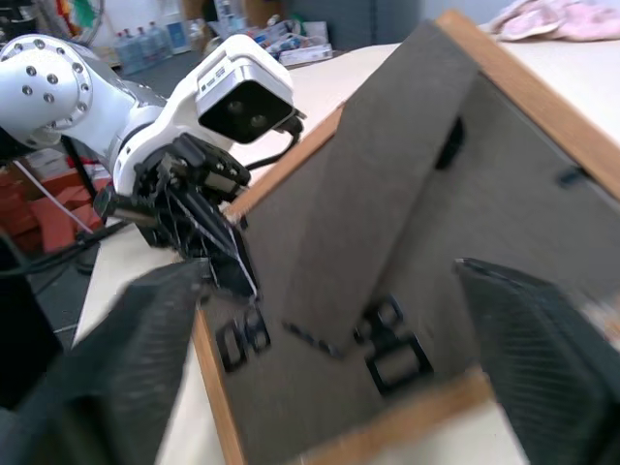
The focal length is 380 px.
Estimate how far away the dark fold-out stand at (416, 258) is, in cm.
13.5
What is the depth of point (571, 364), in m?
0.061
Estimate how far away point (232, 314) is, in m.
0.173
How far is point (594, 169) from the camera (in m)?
0.101
